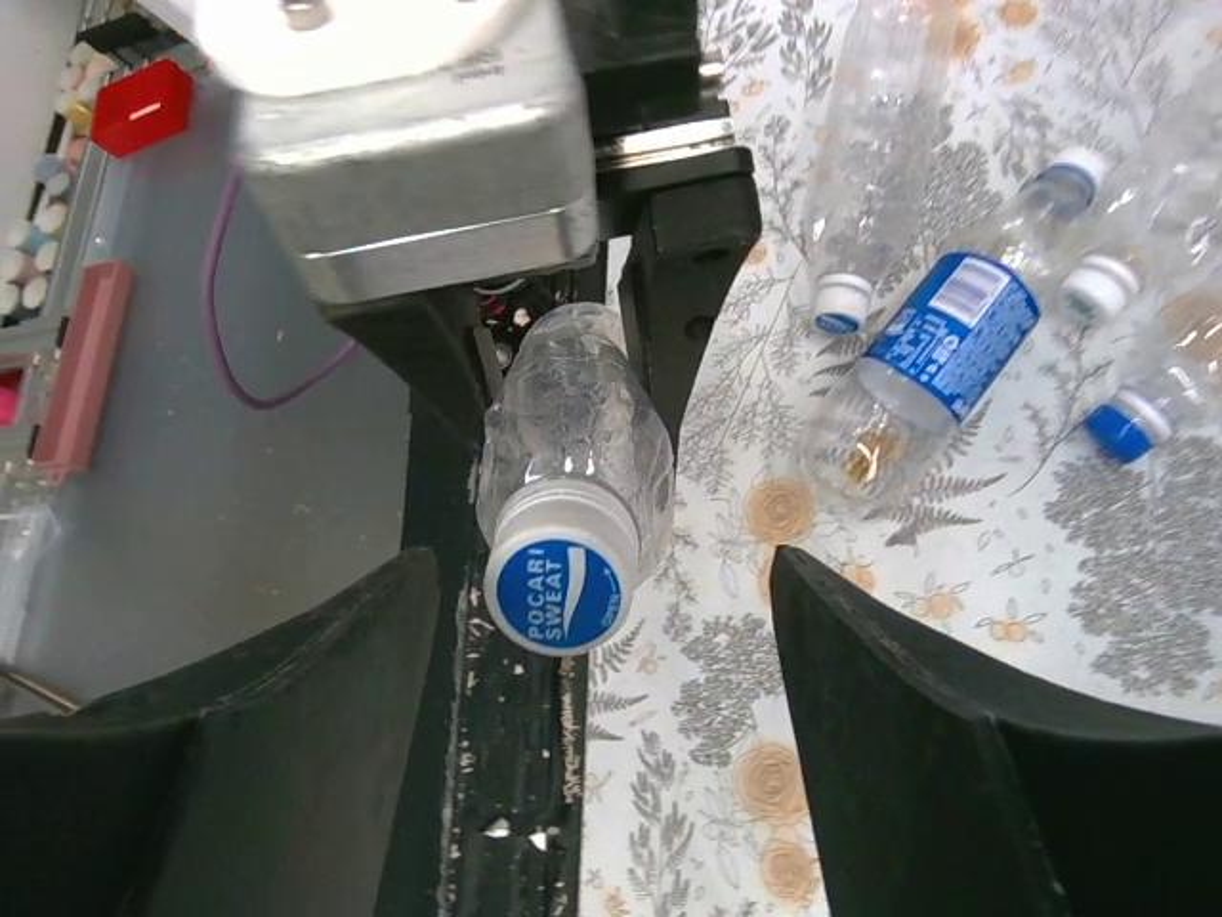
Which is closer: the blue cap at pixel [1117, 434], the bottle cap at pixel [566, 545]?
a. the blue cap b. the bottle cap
b.
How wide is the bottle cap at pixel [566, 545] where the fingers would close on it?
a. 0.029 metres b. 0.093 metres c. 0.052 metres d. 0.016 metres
a.
